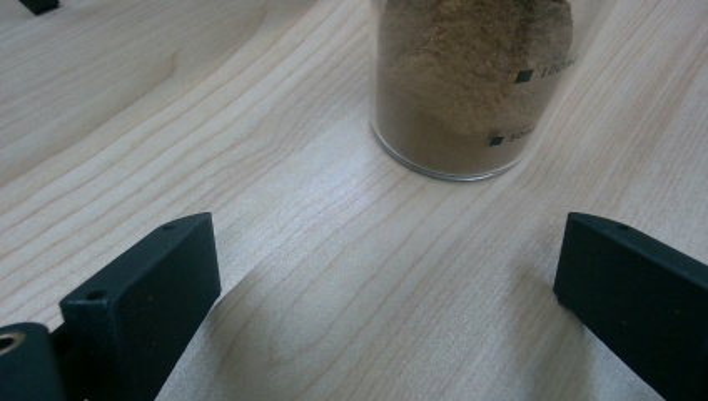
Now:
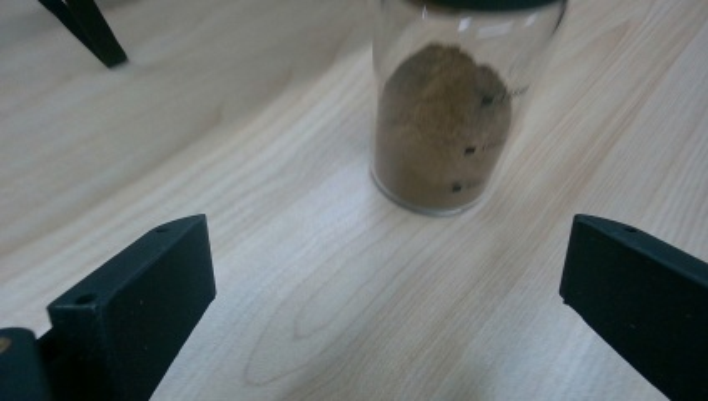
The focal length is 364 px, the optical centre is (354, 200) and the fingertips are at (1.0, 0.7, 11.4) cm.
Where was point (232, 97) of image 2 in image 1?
[191, 43]
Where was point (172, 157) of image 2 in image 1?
[112, 121]
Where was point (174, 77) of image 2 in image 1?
[117, 23]
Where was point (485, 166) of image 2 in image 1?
[534, 107]
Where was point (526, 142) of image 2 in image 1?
[574, 84]
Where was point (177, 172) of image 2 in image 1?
[118, 139]
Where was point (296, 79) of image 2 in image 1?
[272, 17]
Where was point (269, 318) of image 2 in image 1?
[239, 332]
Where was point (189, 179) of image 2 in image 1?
[132, 147]
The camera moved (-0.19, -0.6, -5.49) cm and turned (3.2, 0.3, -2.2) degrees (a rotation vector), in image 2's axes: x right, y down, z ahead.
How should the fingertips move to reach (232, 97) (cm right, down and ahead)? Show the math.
Same point in image 1: (191, 43)
Lens distortion: small
Without the rotation = (191, 43) rotated by (-3.2, -0.3, 2.2) degrees = (198, 60)
Disparity in y = 60 - 97 = -37 px
Pixels from centre = 60 - 200 = -140 px
Depth = (focal length · move down - pixels from centre · move ahead) / disparity = (364 · (-0.6) - (-140) · (-5.49)) / (-37) = (-218.4 - 768.6) / (-37) = -987 / (-37) = 26.7 cm
Right of the camera = (x - centre x) · depth / focal length = (232 - 354) · 26.7 / 364 = -8.9 cm
Down from the camera = (y - centre y) · depth / focal length = (97 - 200) · 26.7 / 364 = -7.6 cm
From the fingertips = (right, down, depth) - fingertips = (-8.9, -7.6, 26.7) - (1.0, 0.7, 11.4) = (-9.9, -8.3, 15.3) cm
Between the fingers? no
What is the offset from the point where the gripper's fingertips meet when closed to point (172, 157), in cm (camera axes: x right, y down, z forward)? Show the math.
Same point in image 1: (112, 121)
Lens distortion: small
Without the rotation = (112, 121) rotated by (-3.2, -0.3, 2.2) degrees = (115, 133)
Disparity in x = 115 - 172 = -57 px
Pixels from centre = 115 - 354 = -239 px
Depth = (focal length · move right - pixels from centre · move ahead) / disparity = (364 · (-0.19) - (-239) · (-5.49)) / (-57) = (-69.16 - 1312.11) / (-57) = -1381.27 / (-57) = 24.2 cm
Right of the camera = (x - centre x) · depth / focal length = (172 - 354) · 24.2 / 364 = -12.1 cm
Down from the camera = (y - centre y) · depth / focal length = (157 - 200) · 24.2 / 364 = -2.9 cm
From the fingertips = (right, down, depth) - fingertips = (-12.1, -2.9, 24.2) - (1.0, 0.7, 11.4) = (-13.1, -3.6, 12.8) cm
Between the fingers? no
